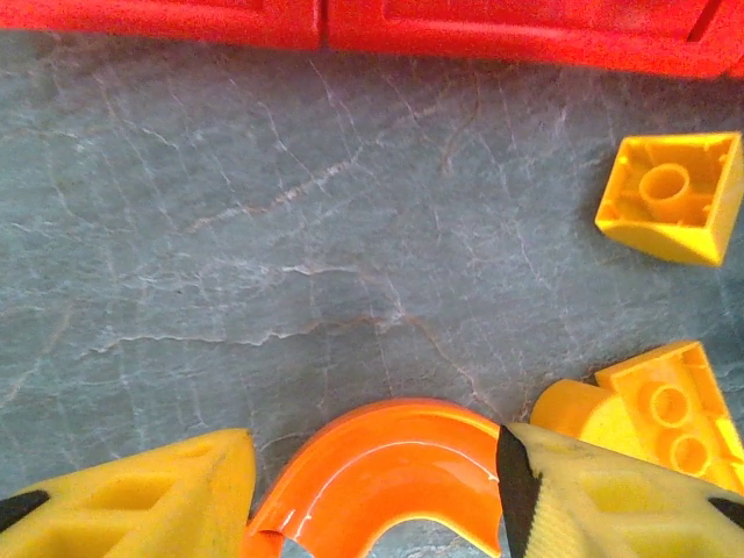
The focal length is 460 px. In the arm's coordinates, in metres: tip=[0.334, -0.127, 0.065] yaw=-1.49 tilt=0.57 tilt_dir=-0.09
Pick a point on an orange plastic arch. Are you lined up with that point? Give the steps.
Orange plastic arch: pixel (391, 464)
Where the gripper would land: (360, 416)
Offset right in the image ~ 0.009 m
Offset up in the image ~ -0.014 m
Image right, in the arm's axes = (cos(yaw), sin(yaw)) = (cos(-1.49), sin(-1.49)) = (0.081, -0.997)
Image up, in the arm's axes = (-sin(yaw), cos(yaw)) = (0.997, 0.081)
Move = offset right * image right + offset up * image up = 0.009 * (0.081, -0.997) + (-0.014) * (0.997, 0.081) = (-0.013, -0.010) m
Target = tip + move = (0.334, -0.127) + (-0.013, -0.010) = (0.321, -0.137) m
Length of the move = sqrt((-0.013)**2 + (-0.010)**2) = 0.016 m
Lined up (within 0.02 m)? 0.016 < 0.02, so yes
